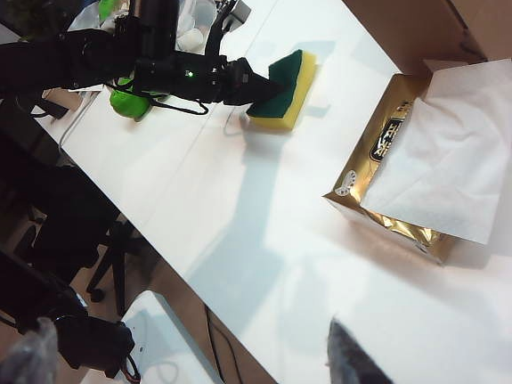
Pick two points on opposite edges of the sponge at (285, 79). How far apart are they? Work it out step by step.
Physical span ≈ 10.9 cm
Endpoints: (267, 126), (298, 50)
Span in the image = sqrt((298 - 267)^2 + (126 - 50)^2) = 82 px
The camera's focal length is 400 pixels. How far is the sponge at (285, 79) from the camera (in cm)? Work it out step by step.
Depth = focal length * physical span / span in the image = 400 * 10.9 / 82 = 53.2 cm
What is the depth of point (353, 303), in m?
0.360
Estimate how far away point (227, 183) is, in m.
0.567
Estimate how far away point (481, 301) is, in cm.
29.3
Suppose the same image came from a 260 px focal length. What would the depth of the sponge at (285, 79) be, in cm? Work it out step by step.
Depth = focal length * physical span / span in the image = 260 * 10.9 / 82 = 34.6 cm
